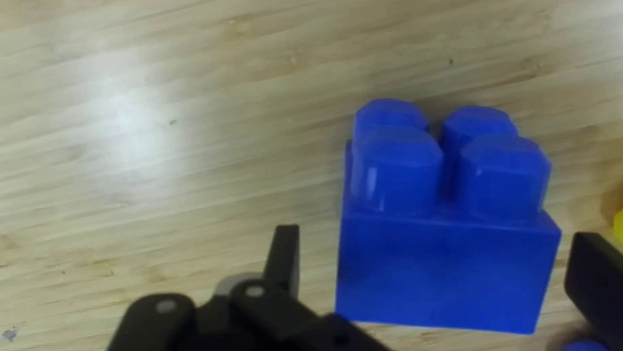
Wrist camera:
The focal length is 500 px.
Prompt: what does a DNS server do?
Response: It translates domain names into IP addresses so computers can find each other.

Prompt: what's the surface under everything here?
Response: Light wood tabletop

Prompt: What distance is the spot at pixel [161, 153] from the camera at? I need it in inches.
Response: About 8.1 inches

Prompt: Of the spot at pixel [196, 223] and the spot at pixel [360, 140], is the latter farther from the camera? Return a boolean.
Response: False

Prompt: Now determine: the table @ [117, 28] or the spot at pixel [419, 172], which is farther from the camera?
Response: The table @ [117, 28]

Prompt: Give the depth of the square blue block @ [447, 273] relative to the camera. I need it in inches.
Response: About 5.6 inches

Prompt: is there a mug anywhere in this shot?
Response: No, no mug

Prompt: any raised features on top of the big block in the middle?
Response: Yes, four raised studs

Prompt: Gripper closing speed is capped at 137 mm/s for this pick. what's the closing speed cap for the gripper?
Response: 137 mm/s

